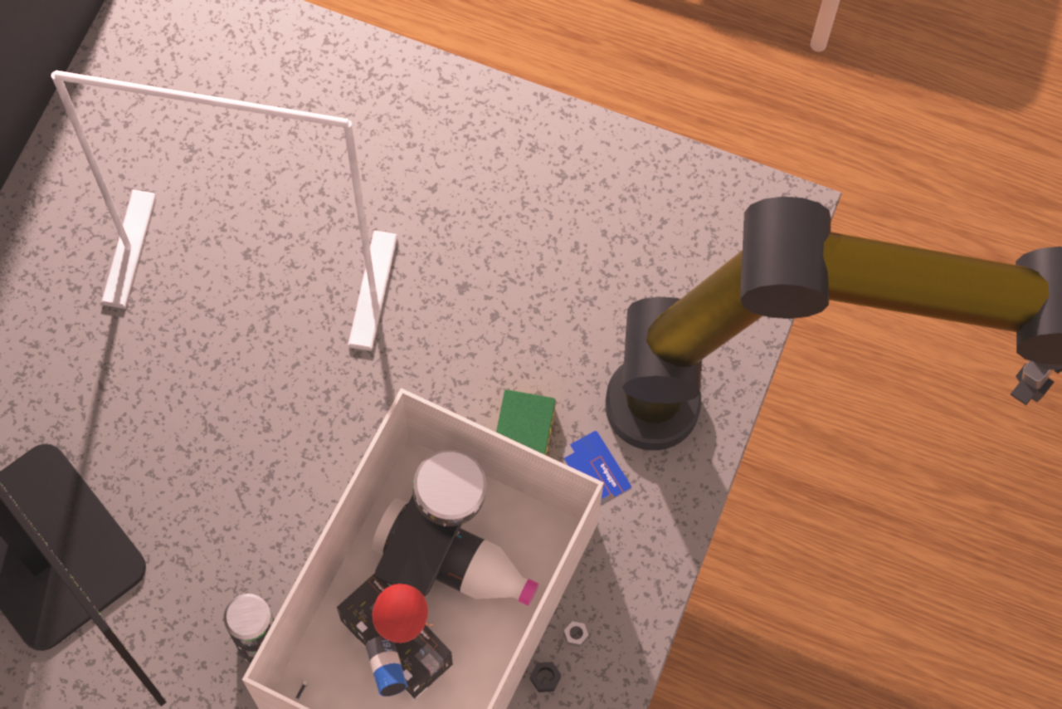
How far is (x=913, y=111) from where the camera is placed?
11.429 ft

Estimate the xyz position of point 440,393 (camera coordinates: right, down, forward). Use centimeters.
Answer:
(-11.4, 4.9, 251.2)

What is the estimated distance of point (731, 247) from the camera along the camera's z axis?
2590mm

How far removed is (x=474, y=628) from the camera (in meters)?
2.402

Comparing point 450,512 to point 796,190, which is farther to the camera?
point 796,190

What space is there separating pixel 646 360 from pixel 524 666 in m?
0.391

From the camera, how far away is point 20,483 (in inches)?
96.55

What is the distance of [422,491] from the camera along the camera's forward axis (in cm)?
232.6

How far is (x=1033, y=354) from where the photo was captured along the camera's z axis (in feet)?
6.955

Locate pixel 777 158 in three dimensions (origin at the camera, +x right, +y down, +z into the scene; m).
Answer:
(0.422, -0.336, 3.448)

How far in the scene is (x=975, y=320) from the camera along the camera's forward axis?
208.6cm

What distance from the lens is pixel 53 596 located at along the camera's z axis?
2402mm

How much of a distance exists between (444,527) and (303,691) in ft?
0.844

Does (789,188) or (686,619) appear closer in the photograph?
(789,188)

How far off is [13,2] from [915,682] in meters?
1.685

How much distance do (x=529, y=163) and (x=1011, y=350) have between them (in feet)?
3.559
